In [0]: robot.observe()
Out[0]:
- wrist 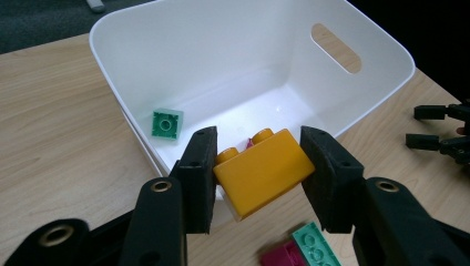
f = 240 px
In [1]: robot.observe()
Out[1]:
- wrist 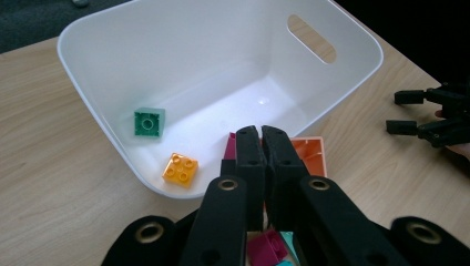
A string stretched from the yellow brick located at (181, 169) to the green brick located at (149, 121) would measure 7.4 centimetres.
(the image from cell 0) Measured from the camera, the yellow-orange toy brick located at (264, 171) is 8.8 centimetres away.
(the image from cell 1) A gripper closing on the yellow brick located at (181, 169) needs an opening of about 3.4 centimetres.
